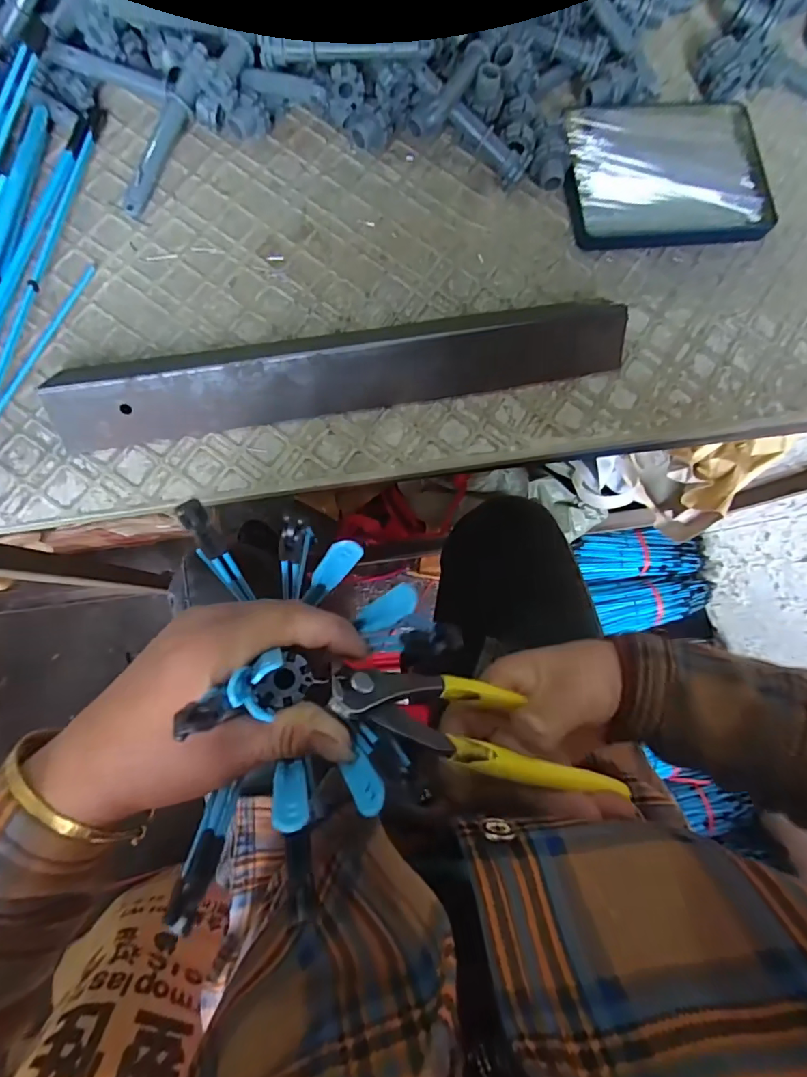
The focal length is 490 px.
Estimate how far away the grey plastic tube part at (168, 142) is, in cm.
28.0
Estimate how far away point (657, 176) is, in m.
0.311
